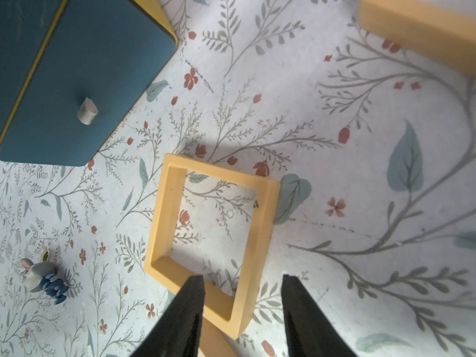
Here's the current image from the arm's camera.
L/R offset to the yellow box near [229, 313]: left by 9 mm
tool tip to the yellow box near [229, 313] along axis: 15 mm
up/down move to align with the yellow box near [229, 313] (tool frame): down by 44 mm
